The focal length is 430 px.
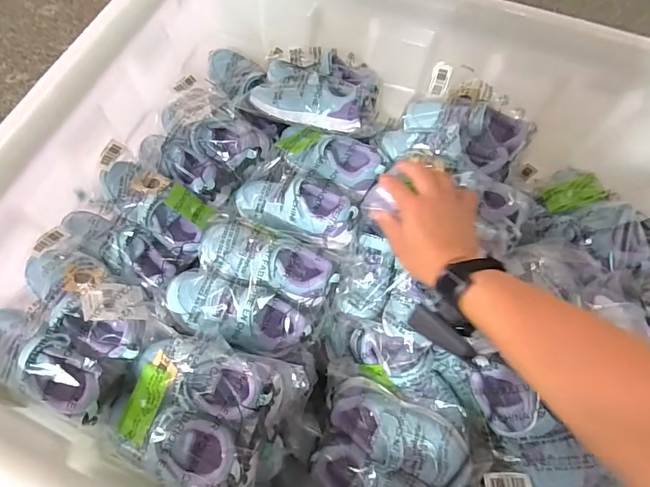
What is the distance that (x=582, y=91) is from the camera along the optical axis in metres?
0.639

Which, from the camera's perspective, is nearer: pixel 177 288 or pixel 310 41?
pixel 177 288

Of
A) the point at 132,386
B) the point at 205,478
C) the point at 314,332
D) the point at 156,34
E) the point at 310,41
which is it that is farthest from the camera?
the point at 310,41

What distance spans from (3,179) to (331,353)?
0.480 meters

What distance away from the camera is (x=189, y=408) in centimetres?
44.2

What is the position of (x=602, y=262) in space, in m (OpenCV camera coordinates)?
(0.384, 0.027, 0.635)

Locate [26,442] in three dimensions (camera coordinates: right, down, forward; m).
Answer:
(-0.293, 0.196, 0.402)

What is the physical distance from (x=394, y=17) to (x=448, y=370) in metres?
0.505

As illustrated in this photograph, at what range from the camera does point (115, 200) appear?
57.7cm

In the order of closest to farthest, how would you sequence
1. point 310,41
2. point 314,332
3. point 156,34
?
point 314,332, point 156,34, point 310,41

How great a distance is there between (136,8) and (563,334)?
669 mm

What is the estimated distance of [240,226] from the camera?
54.7 cm

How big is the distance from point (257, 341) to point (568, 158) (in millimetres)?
573

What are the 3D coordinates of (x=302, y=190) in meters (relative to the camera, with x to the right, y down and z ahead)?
(-0.032, -0.072, 0.584)

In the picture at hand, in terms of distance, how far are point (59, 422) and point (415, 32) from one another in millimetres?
692

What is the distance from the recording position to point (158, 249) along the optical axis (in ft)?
1.988

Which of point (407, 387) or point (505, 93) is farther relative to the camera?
point (505, 93)

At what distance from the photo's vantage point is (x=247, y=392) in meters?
0.442

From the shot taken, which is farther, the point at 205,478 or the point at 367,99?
the point at 367,99

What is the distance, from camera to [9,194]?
0.489 metres

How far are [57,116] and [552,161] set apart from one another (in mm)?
742

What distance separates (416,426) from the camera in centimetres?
53.8

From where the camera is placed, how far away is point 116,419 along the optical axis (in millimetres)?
477
